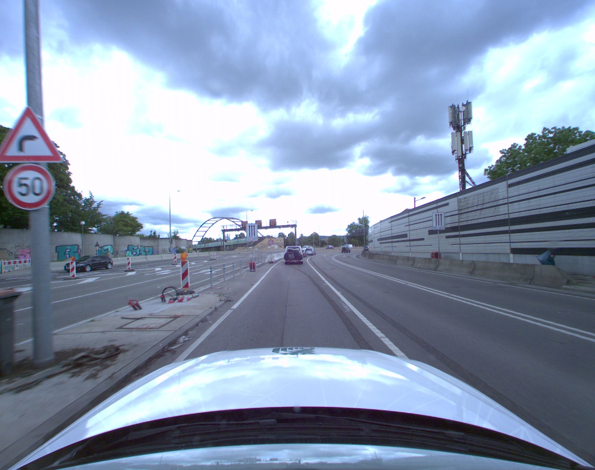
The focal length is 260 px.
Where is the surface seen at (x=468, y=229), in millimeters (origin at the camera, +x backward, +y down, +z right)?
(-16817, -297, 10725)

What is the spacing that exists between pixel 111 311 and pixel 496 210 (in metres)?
18.0

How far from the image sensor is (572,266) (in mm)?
10692

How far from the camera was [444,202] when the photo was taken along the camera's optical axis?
1933 centimetres

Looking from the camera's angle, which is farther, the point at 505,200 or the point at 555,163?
the point at 505,200

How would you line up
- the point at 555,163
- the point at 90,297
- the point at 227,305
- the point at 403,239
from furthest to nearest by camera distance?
the point at 403,239 > the point at 555,163 > the point at 90,297 > the point at 227,305

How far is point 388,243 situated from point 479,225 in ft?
52.0

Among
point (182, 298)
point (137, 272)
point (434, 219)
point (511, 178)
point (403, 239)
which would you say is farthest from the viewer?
point (403, 239)

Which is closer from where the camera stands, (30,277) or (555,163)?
(555,163)

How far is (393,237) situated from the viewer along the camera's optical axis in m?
29.8

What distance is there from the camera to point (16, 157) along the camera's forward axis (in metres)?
3.44

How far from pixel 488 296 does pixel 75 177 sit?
10.6 metres

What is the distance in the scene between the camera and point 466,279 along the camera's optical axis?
42.5 ft

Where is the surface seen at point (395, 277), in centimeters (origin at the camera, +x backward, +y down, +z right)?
(-1389, 228, 517)

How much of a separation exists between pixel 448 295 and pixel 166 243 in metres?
50.1

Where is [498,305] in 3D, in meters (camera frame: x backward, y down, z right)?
(-7.07, 1.88, 5.36)

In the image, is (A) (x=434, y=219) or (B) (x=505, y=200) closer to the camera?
(B) (x=505, y=200)

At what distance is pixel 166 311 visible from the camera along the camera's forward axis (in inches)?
251

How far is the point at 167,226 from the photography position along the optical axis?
42989mm

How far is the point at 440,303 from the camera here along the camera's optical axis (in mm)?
7288

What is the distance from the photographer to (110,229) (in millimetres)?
39362

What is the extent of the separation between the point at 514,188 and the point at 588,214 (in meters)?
3.62

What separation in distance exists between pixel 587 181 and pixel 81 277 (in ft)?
92.5
